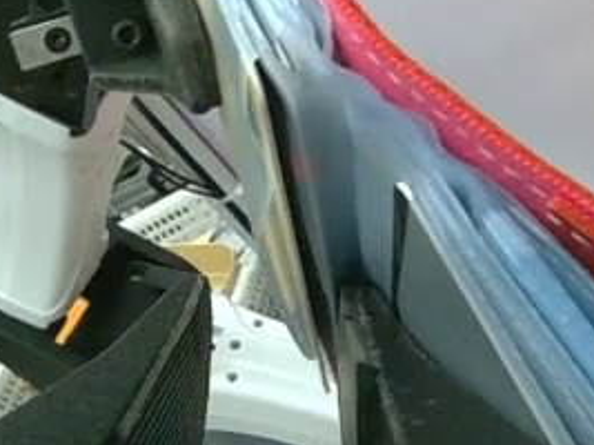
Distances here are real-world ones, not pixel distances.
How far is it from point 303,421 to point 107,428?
0.404m

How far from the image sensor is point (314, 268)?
0.131 meters

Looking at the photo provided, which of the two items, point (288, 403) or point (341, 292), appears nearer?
point (341, 292)

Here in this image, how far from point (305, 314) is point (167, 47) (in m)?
0.045

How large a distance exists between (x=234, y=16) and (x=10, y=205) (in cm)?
33.5

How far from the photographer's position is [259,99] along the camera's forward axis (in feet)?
0.366

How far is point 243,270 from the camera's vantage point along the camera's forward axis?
0.826 meters

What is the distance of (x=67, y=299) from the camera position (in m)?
0.481

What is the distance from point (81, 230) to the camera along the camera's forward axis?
0.440m

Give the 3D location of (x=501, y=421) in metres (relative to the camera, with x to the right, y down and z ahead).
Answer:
(0.019, 0.019, 0.091)

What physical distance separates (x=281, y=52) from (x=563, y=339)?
0.145 feet

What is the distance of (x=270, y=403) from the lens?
0.485m

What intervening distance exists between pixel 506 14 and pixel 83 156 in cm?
37.2

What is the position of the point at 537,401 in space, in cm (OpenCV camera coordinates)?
(2.5, 1.8, 9.9)

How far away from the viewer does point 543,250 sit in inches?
3.99

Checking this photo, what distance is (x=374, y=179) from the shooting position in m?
0.112

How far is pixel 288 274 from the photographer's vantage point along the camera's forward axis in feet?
0.461

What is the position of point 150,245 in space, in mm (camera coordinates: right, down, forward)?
(-82, 13, 541)

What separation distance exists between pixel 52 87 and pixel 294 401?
0.216 meters
